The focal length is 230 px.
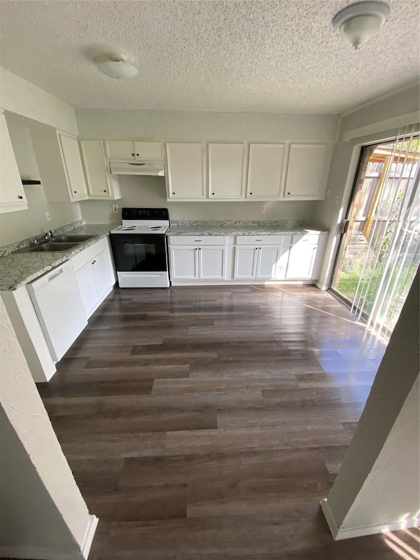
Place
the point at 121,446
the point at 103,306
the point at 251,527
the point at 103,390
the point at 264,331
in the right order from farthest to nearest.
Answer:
the point at 103,306
the point at 264,331
the point at 103,390
the point at 121,446
the point at 251,527

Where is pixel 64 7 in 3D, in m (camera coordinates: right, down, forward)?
(-0.79, -1.48, 1.24)

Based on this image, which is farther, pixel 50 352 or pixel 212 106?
pixel 212 106

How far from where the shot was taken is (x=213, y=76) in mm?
2031

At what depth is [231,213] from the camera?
377 cm

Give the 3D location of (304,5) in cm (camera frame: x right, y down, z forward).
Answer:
(50, -146, 121)

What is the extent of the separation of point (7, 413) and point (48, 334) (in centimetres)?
149

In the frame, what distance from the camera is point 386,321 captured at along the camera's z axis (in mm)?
2457

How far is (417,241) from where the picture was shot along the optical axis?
6.73 ft

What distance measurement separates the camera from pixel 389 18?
1295 millimetres

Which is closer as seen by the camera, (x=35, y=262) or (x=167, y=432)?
(x=167, y=432)

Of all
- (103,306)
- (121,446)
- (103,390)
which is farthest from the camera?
(103,306)

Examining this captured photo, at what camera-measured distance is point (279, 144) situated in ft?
10.5

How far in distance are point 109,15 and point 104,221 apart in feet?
8.94

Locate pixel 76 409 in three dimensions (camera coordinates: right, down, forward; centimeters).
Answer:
(-99, 95, 168)

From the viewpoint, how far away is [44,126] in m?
2.52

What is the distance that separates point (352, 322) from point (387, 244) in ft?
3.18

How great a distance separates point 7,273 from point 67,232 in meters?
1.63

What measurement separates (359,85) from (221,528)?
3523 mm

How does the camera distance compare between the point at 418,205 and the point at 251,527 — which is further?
the point at 418,205

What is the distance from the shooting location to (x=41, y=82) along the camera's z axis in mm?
2193

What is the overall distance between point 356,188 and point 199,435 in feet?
10.8

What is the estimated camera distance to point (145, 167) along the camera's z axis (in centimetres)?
315
